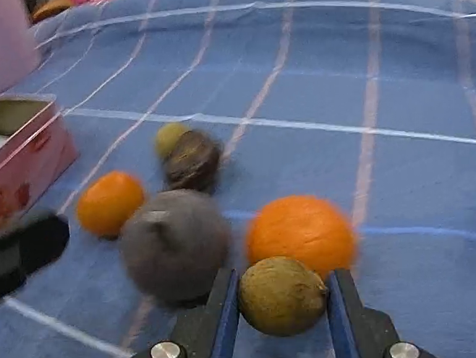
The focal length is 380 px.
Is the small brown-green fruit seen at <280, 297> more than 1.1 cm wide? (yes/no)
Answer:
yes
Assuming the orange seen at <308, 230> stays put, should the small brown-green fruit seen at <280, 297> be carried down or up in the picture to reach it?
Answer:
up
